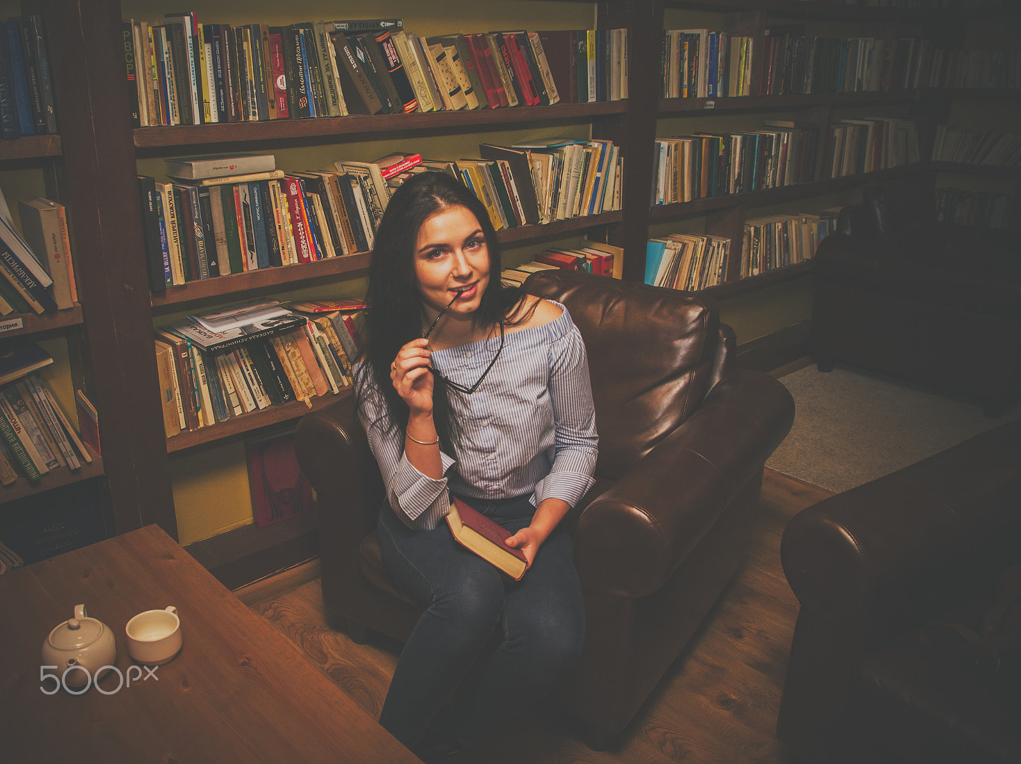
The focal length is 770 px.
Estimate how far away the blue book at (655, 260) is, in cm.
324.6
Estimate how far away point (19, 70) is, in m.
1.573
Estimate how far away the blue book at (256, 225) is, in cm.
200.6
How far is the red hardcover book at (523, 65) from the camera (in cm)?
248.2
